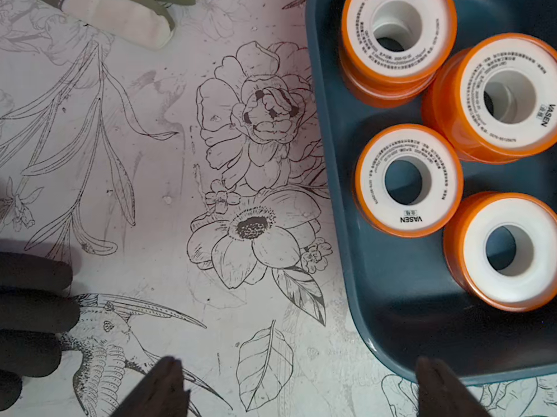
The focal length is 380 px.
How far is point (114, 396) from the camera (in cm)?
27.1
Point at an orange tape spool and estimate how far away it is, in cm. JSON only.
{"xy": [501, 96], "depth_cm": 25.3}
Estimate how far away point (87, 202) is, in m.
0.287
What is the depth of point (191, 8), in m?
0.299
